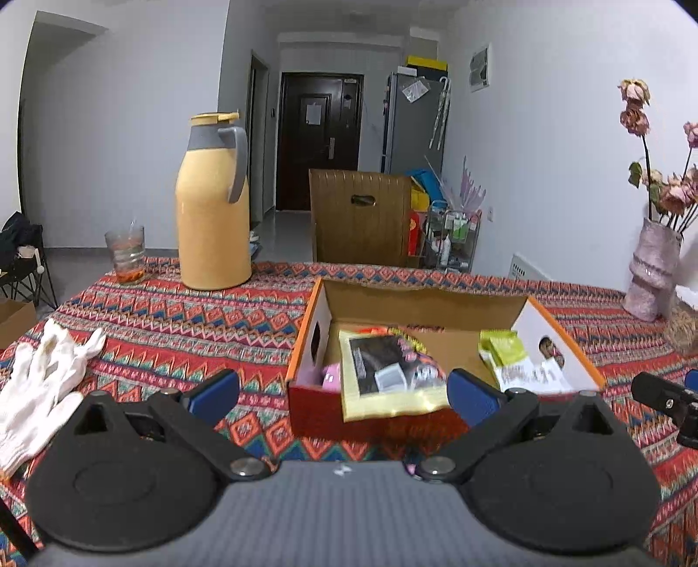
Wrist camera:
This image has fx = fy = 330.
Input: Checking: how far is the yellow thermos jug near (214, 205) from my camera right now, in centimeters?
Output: approximately 49.4 centimeters
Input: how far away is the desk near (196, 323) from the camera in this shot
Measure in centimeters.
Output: approximately 44.9 centimeters
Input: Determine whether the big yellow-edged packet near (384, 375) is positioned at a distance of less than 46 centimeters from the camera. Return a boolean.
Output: true
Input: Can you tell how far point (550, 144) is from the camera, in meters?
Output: approximately 1.141 meters
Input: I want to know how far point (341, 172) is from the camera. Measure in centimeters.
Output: approximately 113.9 centimeters
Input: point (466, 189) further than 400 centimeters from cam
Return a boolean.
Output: false
